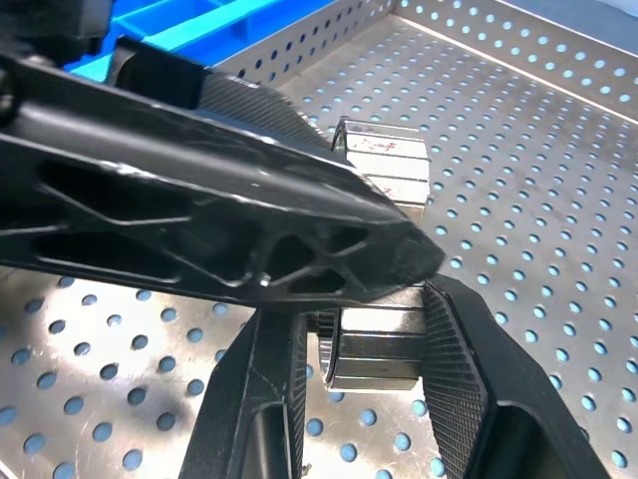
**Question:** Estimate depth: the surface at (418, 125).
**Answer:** Roughly 27.7 cm.

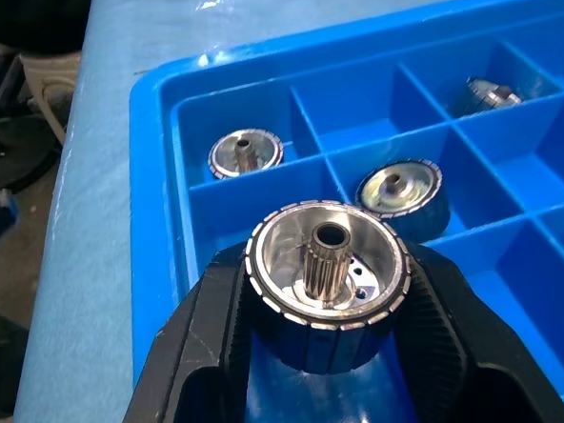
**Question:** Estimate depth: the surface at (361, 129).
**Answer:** Roughly 20.1 cm.

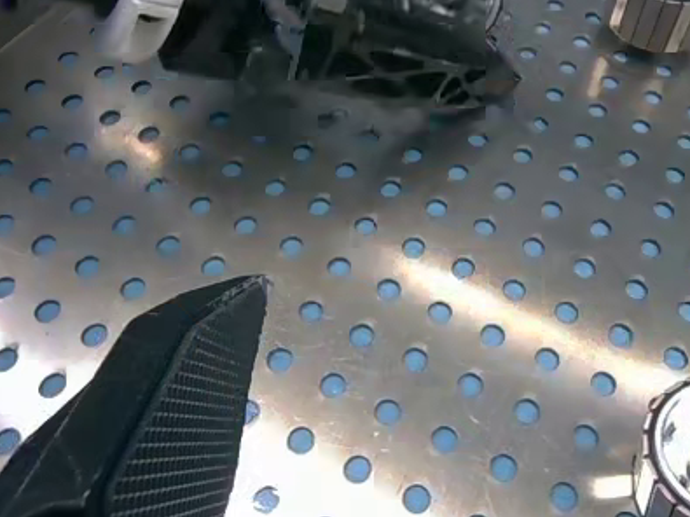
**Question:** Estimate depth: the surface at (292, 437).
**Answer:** Roughly 17.2 cm.

